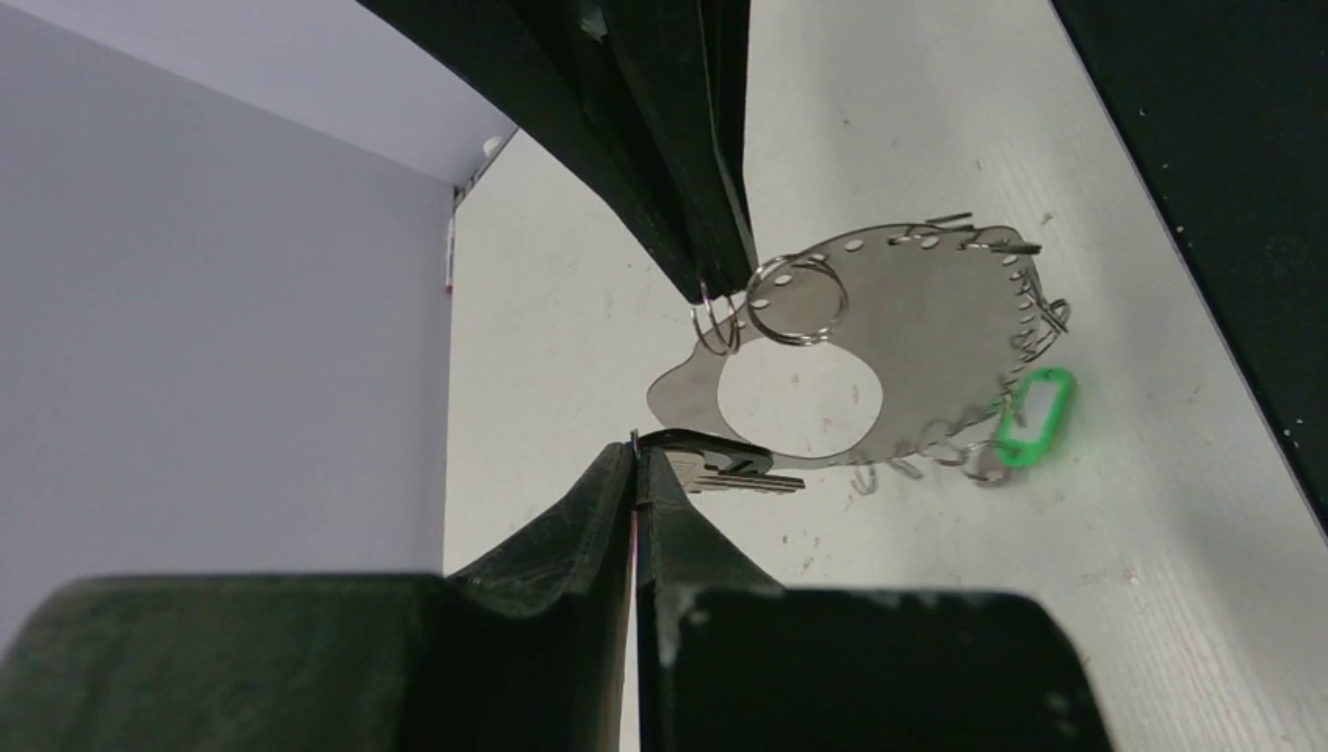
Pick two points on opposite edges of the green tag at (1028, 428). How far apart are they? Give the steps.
Actual size ≈ 4.4 cm
Edge pixels: (1012, 465), (1054, 369)
Size in pixels = √((1054 - 1012)² + (465 - 369)²) = 105 px
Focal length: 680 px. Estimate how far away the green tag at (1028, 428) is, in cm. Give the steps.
Depth = focal length × actual size / size in pixels = 680 × 4.4 / 105 = 28.5 cm
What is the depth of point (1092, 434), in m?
0.277
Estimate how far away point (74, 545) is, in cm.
57.5
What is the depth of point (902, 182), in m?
0.375
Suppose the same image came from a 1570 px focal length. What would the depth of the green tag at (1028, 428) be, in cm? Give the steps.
Depth = focal length × actual size / size in pixels = 1570 × 4.4 / 105 = 65.8 cm
